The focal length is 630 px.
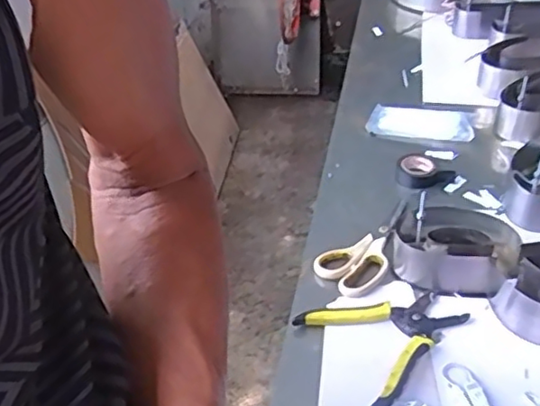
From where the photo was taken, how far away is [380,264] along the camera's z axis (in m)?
0.710

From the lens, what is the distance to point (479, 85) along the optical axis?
3.622 ft

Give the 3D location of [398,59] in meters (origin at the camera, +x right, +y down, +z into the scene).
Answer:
(0.251, -0.271, 1.224)

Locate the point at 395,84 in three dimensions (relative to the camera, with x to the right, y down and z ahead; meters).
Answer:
(0.225, -0.207, 1.127)

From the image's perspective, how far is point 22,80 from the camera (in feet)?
0.697

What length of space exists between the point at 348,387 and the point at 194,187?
0.285m

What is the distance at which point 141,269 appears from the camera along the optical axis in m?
0.366

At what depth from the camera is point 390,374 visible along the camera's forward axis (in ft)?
1.854

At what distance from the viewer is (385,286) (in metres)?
0.683

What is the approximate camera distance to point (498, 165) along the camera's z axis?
0.906 metres

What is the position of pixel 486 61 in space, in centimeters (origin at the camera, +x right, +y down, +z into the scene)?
(36.4, -23.3, 105.6)

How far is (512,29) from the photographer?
4.152 feet

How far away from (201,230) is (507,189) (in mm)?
545

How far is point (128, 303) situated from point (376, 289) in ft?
1.210

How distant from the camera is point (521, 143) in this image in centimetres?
92.5
